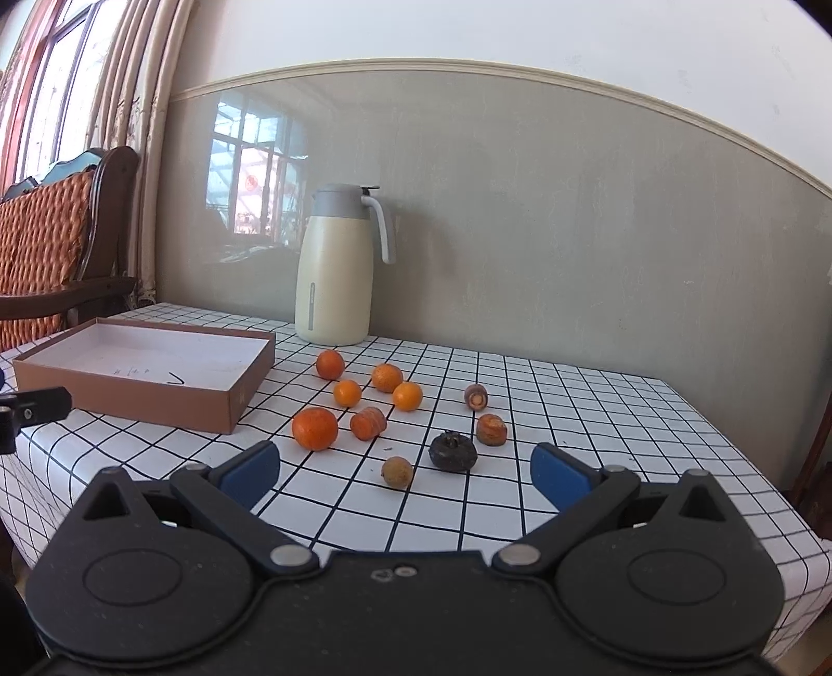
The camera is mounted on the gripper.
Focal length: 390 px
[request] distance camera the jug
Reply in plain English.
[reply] It's roughly 24.9 inches from the lens.
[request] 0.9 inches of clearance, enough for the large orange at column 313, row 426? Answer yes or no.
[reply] no
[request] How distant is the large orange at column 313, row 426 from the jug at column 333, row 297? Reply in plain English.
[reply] About 13.4 inches apart.
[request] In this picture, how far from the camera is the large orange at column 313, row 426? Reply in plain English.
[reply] Close to 13.2 inches.
